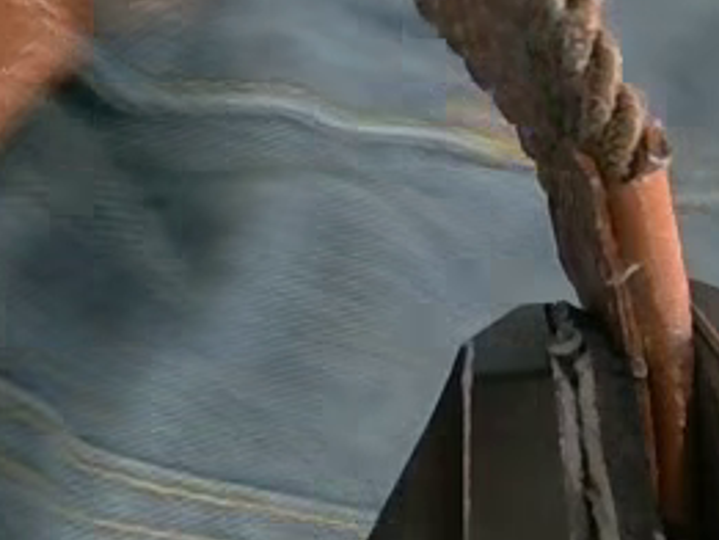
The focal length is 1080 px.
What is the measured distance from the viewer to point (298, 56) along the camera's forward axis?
192mm

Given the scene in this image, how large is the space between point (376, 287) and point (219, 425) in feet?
0.135

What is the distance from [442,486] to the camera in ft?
0.223

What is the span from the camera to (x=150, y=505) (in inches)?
6.10

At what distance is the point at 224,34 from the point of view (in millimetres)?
183

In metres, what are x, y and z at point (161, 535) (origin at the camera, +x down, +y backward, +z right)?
(0.036, -0.155, -0.027)

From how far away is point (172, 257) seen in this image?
0.547ft

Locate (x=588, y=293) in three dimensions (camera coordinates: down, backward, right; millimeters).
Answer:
(2, -79, 17)

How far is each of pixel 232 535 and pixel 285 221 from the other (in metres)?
0.051

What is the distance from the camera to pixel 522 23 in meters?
0.077

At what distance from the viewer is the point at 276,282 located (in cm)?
17.9

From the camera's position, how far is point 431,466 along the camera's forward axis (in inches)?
2.74

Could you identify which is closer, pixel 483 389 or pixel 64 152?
pixel 483 389

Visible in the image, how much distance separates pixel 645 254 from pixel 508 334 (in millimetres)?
11

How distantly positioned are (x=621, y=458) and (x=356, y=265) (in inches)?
4.90

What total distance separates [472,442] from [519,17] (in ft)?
0.099

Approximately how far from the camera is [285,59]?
0.624 feet

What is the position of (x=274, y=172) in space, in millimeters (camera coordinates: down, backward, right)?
(-16, -183, -13)

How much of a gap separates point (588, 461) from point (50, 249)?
10.2cm

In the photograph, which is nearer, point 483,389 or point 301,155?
point 483,389
